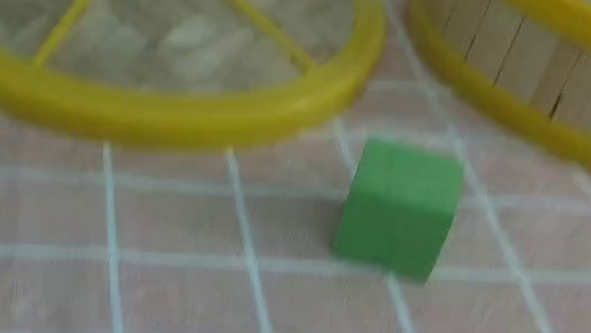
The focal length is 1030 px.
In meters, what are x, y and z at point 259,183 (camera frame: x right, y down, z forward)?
(-0.013, 0.006, 0.388)

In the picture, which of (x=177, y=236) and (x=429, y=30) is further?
(x=429, y=30)

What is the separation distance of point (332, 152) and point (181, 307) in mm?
112

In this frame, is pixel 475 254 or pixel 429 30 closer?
pixel 475 254

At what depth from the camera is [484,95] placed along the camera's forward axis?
18.10 inches

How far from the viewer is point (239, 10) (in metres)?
0.43

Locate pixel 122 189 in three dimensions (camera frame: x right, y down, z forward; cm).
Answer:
(-6.2, 0.8, 36.7)

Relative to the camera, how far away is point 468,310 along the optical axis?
0.36m

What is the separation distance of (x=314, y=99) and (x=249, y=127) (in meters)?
0.03

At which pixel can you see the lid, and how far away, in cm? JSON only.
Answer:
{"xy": [142, 0], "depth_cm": 41.9}

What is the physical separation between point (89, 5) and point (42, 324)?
154 mm

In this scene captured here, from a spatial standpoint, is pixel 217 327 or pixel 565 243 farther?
pixel 565 243

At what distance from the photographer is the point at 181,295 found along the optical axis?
1.090ft

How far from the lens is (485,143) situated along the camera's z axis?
1.458 feet

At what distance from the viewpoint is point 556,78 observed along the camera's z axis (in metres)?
0.43

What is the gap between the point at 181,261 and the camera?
0.34 metres

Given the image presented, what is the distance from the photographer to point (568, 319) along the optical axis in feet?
1.21

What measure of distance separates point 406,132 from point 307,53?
5.3 centimetres
